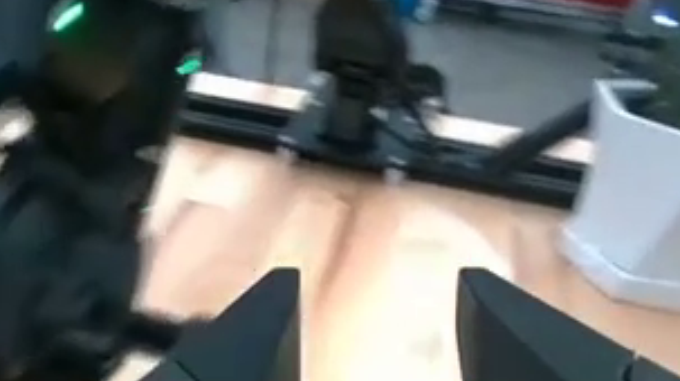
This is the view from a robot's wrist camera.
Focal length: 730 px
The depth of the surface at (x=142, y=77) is ten inches.
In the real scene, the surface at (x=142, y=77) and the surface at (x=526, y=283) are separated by fifteen inches, point to point.
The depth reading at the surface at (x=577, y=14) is one hundred sixty-nine inches.
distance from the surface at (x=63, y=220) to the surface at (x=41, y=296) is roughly one inch
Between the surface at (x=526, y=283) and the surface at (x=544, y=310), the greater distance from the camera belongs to the surface at (x=526, y=283).
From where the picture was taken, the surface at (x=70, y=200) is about ten inches away.
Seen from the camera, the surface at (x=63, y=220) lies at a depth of ten inches.
